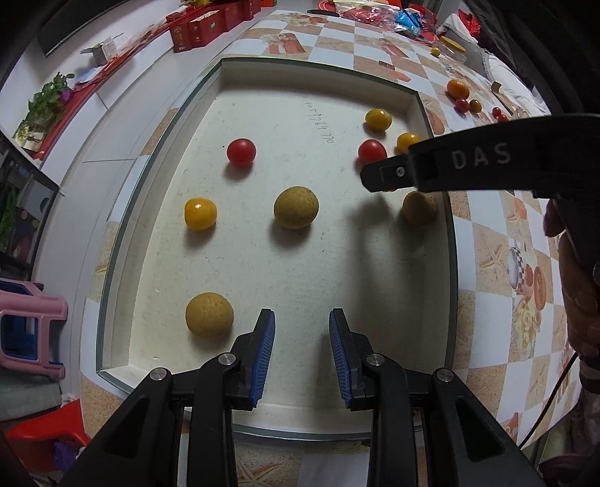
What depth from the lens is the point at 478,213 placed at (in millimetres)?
180

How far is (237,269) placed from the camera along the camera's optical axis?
142 millimetres

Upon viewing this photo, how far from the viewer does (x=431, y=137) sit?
157 millimetres

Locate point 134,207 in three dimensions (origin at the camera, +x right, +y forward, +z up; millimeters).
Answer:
(-109, 119, 31)

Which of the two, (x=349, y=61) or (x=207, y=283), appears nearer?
(x=207, y=283)

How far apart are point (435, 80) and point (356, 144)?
277mm

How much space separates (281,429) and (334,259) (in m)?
0.108

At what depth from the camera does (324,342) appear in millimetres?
135

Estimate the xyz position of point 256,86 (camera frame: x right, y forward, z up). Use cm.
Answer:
(-4.8, 19.3, 17.9)

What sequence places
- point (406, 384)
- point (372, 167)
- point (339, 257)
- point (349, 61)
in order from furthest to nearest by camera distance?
point (349, 61) → point (339, 257) → point (372, 167) → point (406, 384)

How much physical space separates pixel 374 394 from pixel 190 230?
145mm

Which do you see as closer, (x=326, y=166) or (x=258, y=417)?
(x=258, y=417)

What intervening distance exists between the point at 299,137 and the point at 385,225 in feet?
0.328

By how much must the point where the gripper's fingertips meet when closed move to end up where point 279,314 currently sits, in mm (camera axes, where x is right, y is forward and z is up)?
(-13, 7, -1)

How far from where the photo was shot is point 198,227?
135mm

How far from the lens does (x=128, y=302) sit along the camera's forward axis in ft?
0.401

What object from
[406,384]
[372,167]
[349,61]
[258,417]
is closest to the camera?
[406,384]

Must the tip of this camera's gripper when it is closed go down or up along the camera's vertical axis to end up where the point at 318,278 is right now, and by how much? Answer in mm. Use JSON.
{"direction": "up", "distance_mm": 20}

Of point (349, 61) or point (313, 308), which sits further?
point (349, 61)

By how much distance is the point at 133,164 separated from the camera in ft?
0.523

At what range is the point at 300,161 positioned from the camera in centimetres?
16.8

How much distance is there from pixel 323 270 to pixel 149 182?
13.5cm

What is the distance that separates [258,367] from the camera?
3.04 inches

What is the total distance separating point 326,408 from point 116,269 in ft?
0.518

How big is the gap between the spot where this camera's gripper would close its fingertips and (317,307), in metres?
0.014

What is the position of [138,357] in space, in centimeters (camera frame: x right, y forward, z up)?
(-11.4, 12.0, -7.1)

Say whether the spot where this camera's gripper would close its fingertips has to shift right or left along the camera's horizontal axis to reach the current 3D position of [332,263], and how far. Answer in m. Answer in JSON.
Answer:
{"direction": "right", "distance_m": 0.020}
